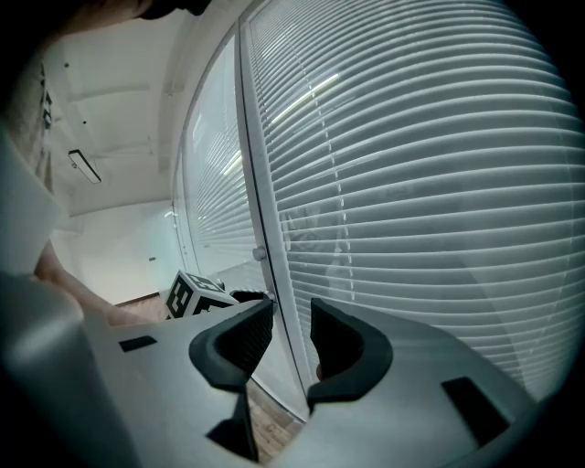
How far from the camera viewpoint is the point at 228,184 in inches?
16.95

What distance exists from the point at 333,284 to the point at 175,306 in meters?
0.253

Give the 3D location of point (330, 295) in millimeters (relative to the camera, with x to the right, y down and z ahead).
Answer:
(77, 126, 249)

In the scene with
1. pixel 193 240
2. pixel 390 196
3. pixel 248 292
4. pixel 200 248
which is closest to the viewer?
pixel 390 196

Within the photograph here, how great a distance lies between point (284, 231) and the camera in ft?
0.985

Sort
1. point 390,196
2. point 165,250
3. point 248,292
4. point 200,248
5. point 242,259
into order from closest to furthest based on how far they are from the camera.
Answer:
1. point 390,196
2. point 248,292
3. point 242,259
4. point 200,248
5. point 165,250

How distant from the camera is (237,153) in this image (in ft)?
1.197

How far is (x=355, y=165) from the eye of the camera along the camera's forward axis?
18.0cm

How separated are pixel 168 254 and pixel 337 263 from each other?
13.722 feet

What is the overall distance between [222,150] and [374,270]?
56.3 centimetres

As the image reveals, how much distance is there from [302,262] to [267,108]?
36.1 centimetres

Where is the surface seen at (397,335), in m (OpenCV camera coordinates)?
(0.178, 0.175, 0.164)

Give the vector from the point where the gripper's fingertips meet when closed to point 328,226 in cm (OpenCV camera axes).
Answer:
(7.1, -6.1, 12.4)

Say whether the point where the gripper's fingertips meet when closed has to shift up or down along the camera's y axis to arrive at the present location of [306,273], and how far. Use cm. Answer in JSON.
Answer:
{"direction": "down", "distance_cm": 3.7}

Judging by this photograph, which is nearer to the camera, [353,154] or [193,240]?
[353,154]

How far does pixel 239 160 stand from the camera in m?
0.361

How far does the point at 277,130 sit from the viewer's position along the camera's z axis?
255 millimetres

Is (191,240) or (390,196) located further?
(191,240)

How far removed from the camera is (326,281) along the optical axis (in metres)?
0.250

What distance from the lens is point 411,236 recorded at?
145 mm

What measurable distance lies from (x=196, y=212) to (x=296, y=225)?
851mm

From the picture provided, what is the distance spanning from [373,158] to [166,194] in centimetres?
407.3

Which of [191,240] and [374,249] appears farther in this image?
[191,240]

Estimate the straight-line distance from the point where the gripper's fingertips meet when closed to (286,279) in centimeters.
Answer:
21.4

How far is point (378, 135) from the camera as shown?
0.481 feet

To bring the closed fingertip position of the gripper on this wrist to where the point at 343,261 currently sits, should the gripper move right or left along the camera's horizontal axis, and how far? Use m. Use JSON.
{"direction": "right", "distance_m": 0.095}

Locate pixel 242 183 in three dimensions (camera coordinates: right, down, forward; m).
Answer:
(-0.135, -0.133, 0.366)
